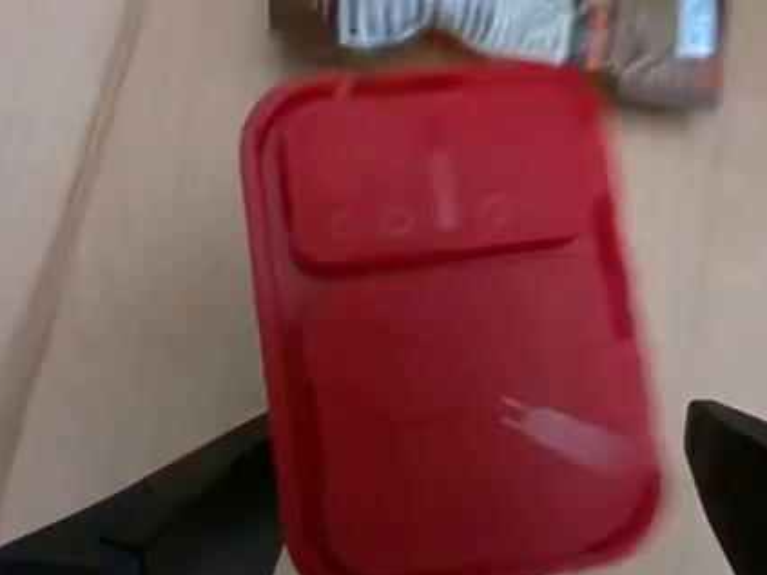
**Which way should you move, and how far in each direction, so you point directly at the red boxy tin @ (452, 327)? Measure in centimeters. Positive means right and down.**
(-1, -3)

